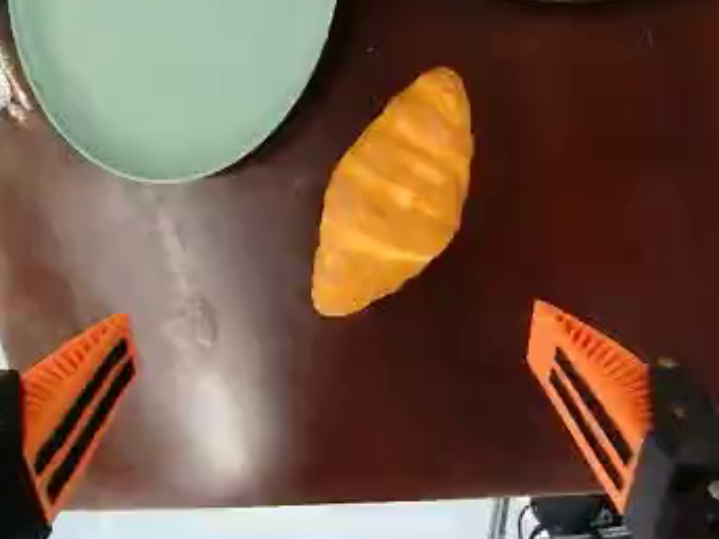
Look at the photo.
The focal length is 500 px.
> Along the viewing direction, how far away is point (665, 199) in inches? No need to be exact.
9 inches
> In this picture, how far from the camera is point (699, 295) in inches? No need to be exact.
9 inches
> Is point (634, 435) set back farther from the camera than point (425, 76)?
no
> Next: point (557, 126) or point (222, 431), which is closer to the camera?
point (557, 126)
